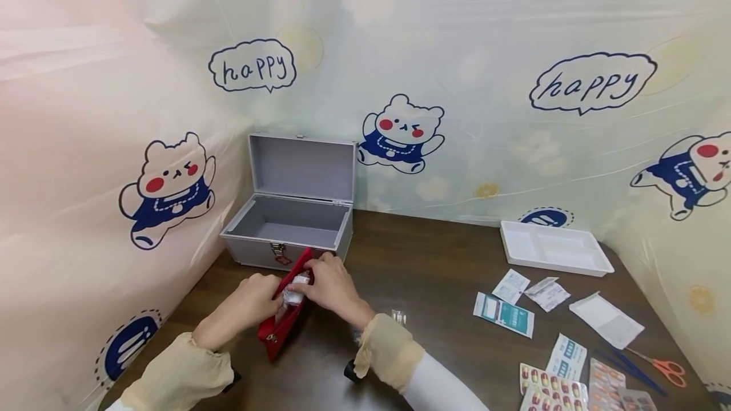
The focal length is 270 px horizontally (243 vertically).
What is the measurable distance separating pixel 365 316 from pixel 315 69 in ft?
1.714

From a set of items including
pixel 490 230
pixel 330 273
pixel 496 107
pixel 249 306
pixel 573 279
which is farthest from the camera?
pixel 490 230

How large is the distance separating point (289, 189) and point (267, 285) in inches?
13.53

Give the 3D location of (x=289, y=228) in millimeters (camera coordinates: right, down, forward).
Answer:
(-226, 68, 706)

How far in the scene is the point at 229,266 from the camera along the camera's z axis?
627 mm

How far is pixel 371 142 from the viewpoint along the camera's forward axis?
0.627m

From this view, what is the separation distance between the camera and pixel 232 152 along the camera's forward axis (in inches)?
23.56

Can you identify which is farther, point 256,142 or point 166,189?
point 256,142

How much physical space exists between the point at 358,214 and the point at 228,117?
448mm

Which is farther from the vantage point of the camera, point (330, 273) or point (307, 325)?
point (307, 325)

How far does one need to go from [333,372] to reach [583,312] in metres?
0.527

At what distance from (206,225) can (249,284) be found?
268 millimetres

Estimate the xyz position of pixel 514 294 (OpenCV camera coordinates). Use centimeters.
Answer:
(31.1, 22.4, 60.1)

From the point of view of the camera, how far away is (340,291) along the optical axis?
1.383ft

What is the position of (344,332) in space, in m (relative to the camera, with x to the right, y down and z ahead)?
(-0.064, 0.289, 0.549)

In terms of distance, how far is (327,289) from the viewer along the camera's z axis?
1.387 feet

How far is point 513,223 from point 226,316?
704 millimetres

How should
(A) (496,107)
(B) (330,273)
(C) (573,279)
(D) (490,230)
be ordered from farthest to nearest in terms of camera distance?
1. (D) (490,230)
2. (C) (573,279)
3. (A) (496,107)
4. (B) (330,273)

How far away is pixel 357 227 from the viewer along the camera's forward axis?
2.657ft

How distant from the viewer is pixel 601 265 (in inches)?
25.24

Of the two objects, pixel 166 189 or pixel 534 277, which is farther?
pixel 534 277

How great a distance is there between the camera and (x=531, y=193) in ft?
2.197

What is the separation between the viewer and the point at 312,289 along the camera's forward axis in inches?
17.17
